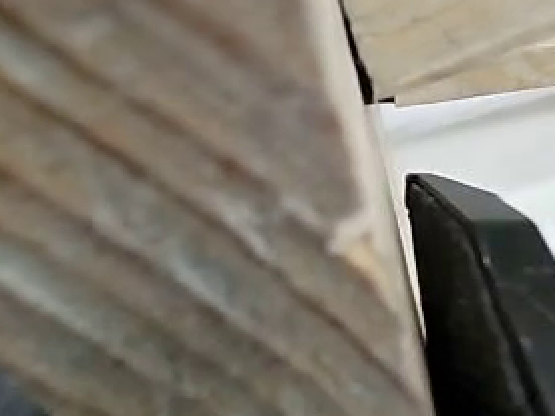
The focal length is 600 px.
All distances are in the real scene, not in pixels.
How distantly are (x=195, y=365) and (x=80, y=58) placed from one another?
29 mm

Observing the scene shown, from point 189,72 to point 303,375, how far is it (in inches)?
1.16

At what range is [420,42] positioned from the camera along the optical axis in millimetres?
66

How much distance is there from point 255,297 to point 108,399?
0.018 m

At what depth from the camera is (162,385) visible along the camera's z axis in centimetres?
5.8

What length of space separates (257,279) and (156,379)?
0.046 feet

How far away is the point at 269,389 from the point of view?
0.058 meters

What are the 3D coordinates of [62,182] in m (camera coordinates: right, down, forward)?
(-0.017, -0.002, 0.049)

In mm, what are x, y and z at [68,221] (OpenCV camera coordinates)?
(-17, 1, 51)

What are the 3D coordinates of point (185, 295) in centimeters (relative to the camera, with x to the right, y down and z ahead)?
(-0.8, 0.8, 5.4)

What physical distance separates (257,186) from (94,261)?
0.015 m

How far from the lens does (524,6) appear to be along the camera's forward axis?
6.2 cm

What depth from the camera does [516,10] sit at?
0.063m

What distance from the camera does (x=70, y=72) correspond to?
44 mm

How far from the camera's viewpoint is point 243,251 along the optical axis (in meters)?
0.053

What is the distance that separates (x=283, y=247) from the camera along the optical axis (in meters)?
0.053

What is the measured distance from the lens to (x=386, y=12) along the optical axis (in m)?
0.064
